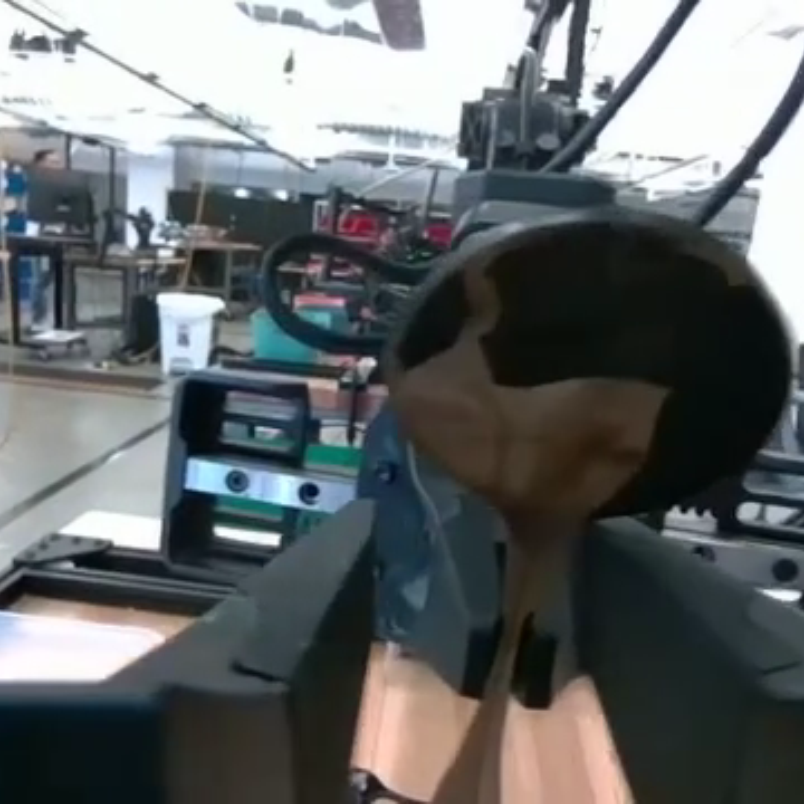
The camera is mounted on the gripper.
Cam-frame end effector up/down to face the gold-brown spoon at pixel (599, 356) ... Up.
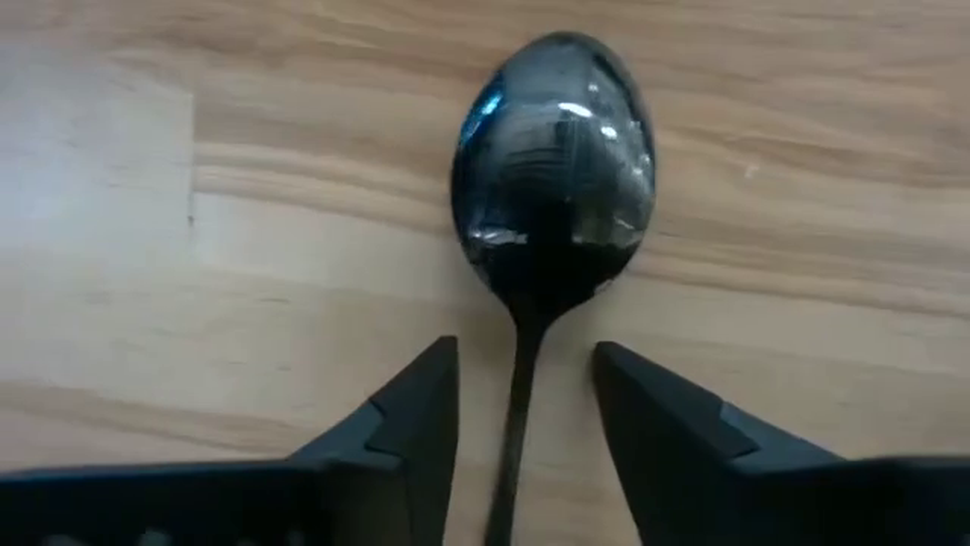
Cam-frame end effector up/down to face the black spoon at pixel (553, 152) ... Up.
